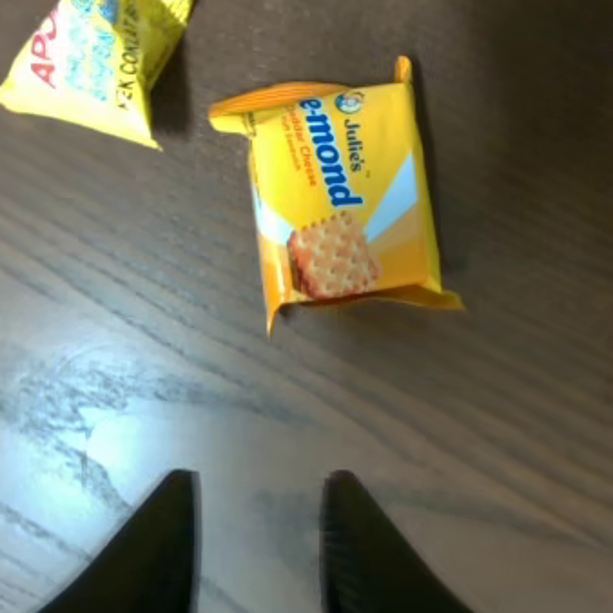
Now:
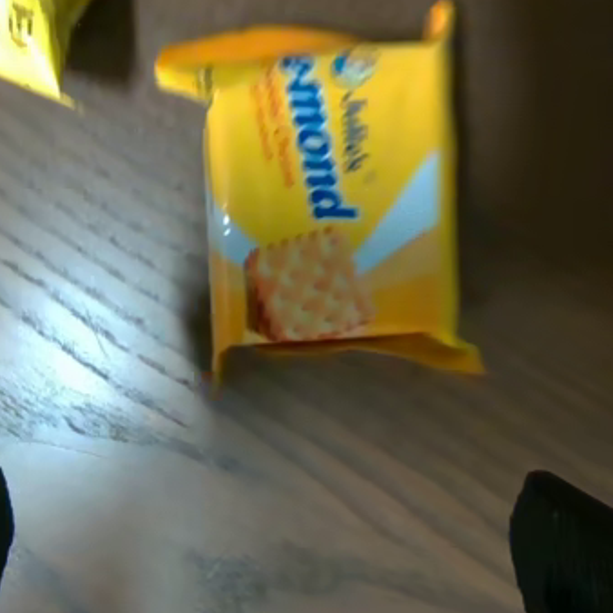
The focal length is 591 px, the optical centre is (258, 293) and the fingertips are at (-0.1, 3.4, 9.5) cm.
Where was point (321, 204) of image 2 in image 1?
[336, 196]
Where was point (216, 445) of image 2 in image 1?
[271, 399]
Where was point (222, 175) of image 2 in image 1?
[265, 182]
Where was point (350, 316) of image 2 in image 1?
[365, 274]
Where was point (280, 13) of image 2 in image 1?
[293, 75]
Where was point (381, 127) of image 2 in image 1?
[372, 140]
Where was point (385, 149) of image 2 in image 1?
[376, 155]
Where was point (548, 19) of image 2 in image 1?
[476, 61]
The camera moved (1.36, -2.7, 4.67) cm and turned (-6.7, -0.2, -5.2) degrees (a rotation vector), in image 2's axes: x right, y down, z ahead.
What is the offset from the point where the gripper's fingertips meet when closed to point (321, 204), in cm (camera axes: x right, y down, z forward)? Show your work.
Same point in image 1: (336, 196)
Lens distortion: small
Without the rotation = (336, 196) rotated by (6.7, 0.2, 5.2) degrees = (352, 131)
Shift in y = 131 − 204 = -73 px
Pixels from centre = 131 − 293 = -162 px
Depth = (focal length × move down − pixels from centre × move ahead) ÷ shift = (591 × (-2.7) − (-162) × 4.67) ÷ (-73) = (-1595.7 − (-756.54)) ÷ (-73) = -839.16 ÷ (-73) = 11.5 cm
Right of the camera = (x − centre x) × depth ÷ focal length = (321 − 258) × 11.5 ÷ 591 = 1.2 cm
Down from the camera = (y − centre y) × depth ÷ focal length = (204 − 293) × 11.5 ÷ 591 = -1.7 cm
Offset = (right, down, depth) − fingertips = (1.2, -1.7, 11.5) − (-0.1, 3.4, 9.5) = (1.3, -5.1, 2.0) cm
Between the fingers? no
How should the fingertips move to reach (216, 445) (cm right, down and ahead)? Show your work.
Same point in image 1: (271, 399)
Lens distortion: small
Without the rotation = (271, 399) rotated by (6.7, 0.2, 5.2) degrees = (266, 330)
Shift in y = 330 − 445 = -115 px
Pixels from centre = 330 − 293 = 37 px
Depth = (focal length × move down − pixels from centre × move ahead) ÷ shift = (591 × (-2.7) − 37 × 4.67) ÷ (-115) = (-1595.7 − 172.79) ÷ (-115) = -1768.49 ÷ (-115) = 15.4 cm
Right of the camera = (x − centre x) × depth ÷ focal length = (216 − 258) × 15.4 ÷ 591 = -1.1 cm
Down from the camera = (y − centre y) × depth ÷ focal length = (445 − 293) × 15.4 ÷ 591 = 4.0 cm
Offset = (right, down, depth) − fingertips = (-1.1, 4.0, 15.4) − (-0.1, 3.4, 9.5) = (-1.0, 0.6, 5.9) cm
Between the fingers? no
